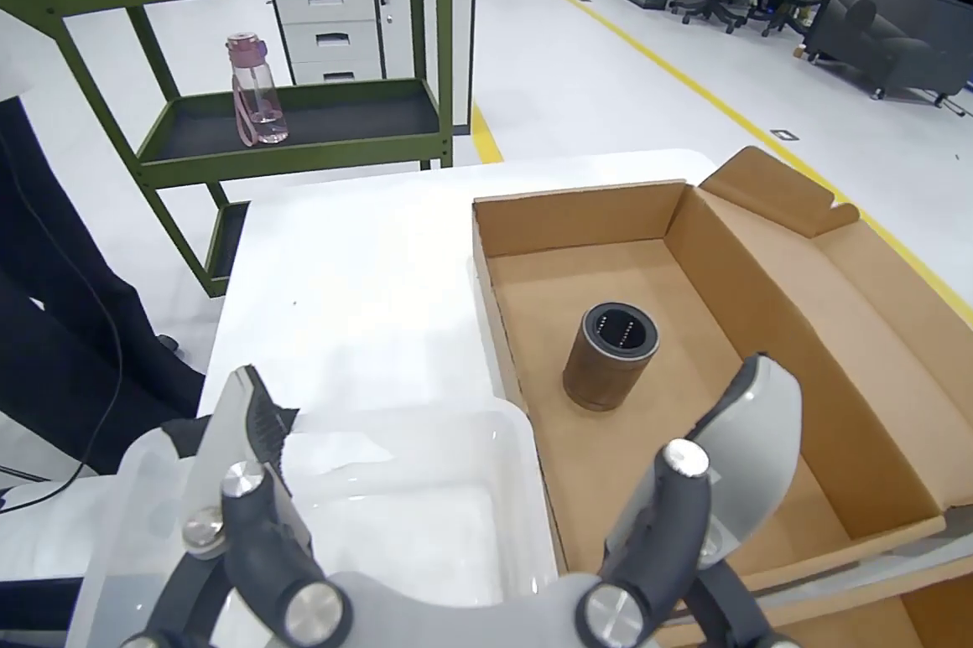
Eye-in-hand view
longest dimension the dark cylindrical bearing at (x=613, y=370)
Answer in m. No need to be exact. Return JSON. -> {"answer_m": 0.08}
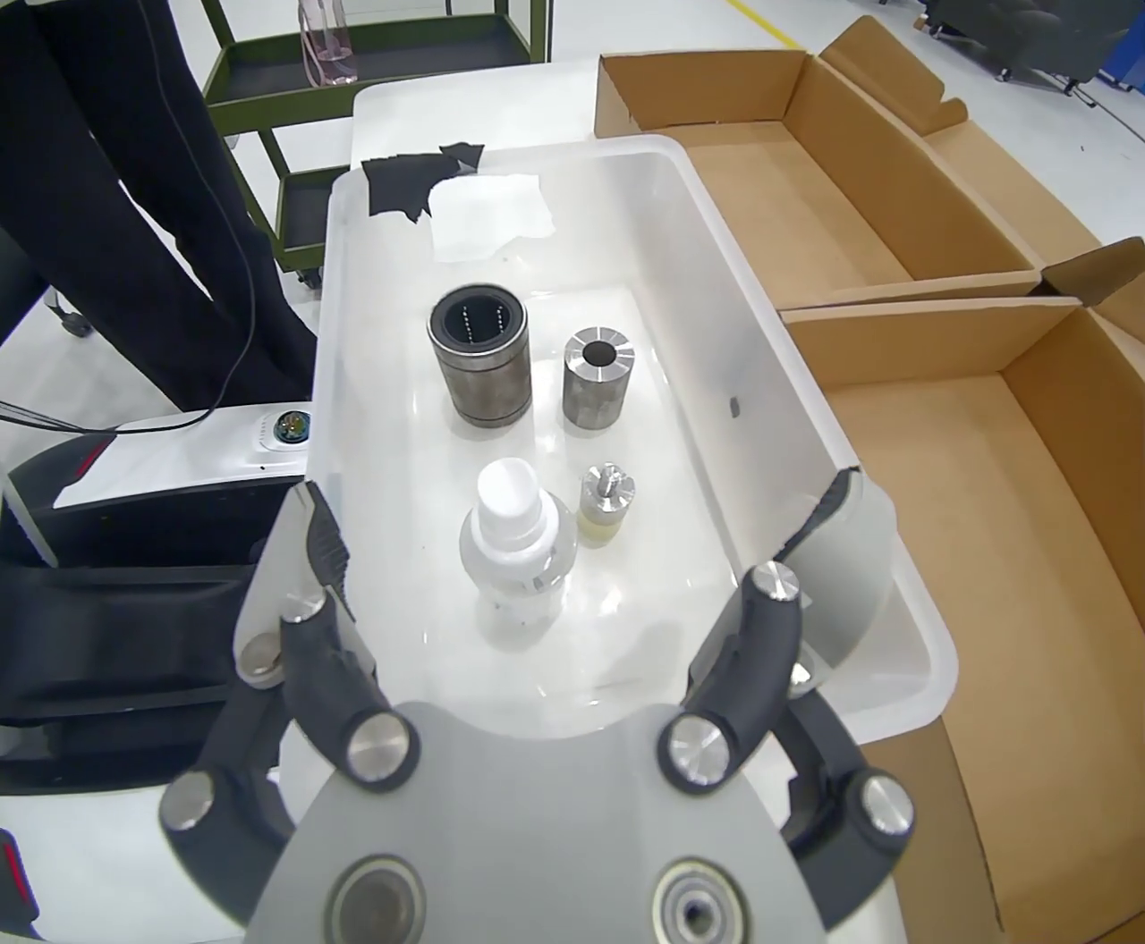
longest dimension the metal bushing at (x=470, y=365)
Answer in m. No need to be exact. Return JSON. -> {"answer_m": 0.08}
